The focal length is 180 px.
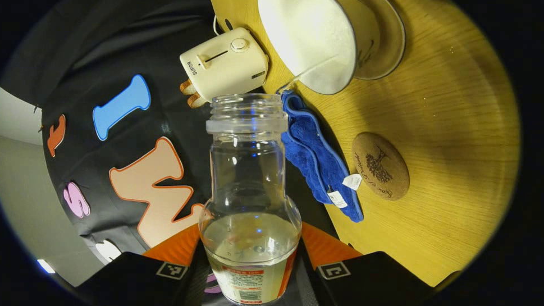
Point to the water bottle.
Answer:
(251, 210)

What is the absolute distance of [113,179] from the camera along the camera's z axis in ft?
1.296

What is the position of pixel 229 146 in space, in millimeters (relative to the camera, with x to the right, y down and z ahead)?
(-19, -3, 81)

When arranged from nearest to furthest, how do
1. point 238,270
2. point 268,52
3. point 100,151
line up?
point 238,270
point 268,52
point 100,151

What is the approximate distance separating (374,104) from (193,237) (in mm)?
212

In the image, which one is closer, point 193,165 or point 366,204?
point 366,204

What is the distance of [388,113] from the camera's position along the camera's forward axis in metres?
0.152

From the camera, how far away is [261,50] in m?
0.272

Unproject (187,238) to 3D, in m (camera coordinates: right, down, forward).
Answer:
(-0.055, 0.067, 0.098)

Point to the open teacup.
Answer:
(311, 31)

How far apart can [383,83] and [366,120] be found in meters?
0.065

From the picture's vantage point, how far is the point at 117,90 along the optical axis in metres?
0.390

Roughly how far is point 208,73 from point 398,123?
287 mm

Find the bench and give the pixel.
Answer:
(444, 126)

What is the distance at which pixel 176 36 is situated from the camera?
39.8cm

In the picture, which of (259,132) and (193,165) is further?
(193,165)

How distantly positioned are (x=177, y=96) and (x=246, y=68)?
0.894 feet

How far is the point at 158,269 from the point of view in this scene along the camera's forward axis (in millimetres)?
58

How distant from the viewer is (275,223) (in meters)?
0.089

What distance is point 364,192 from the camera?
29.0cm

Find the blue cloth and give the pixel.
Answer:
(314, 159)
